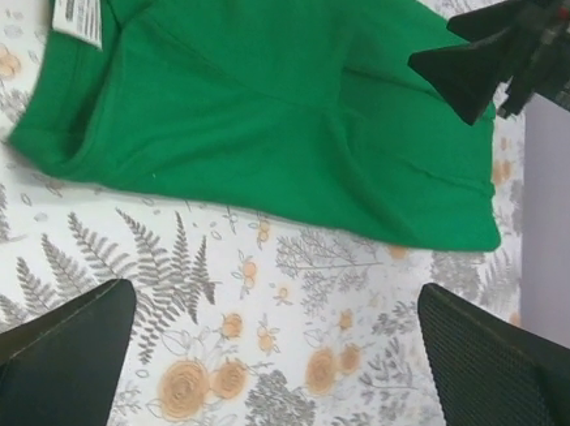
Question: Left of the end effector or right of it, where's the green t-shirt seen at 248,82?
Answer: left

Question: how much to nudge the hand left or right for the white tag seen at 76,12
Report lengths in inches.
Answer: left by 4.3 in

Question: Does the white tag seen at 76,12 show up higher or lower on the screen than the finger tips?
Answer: higher

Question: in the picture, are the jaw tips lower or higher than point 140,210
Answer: lower

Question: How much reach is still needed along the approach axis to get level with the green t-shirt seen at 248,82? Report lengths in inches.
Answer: 9.6 in

